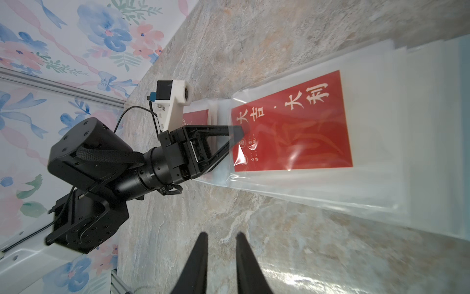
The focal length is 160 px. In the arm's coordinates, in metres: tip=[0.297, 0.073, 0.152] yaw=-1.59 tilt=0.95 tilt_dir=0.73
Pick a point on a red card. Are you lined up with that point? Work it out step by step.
Red card: pixel (294, 126)
Where the gripper would land if lowered straight down: (309, 209)
Offset right in the picture ≈ -0.003 m
Offset up in the picture ≈ 0.093 m
Picture right, in the arm's axes = (cos(yaw), sin(yaw)) = (cos(-1.59), sin(-1.59)) = (-0.019, -1.000)
Picture up, in the arm's axes = (-sin(yaw), cos(yaw)) = (1.000, -0.019)
Move = offset right · picture right + offset up · picture up = -0.003 · (-0.019, -1.000) + 0.093 · (1.000, -0.019) = (0.093, 0.001) m
Target = tip + move = (0.297, 0.073) + (0.093, 0.001) = (0.390, 0.074) m
Length of the move = √(0.093² + 0.001²) = 0.093 m
Lined up (within 0.02 m)? 0.093 ≥ 0.02, so no
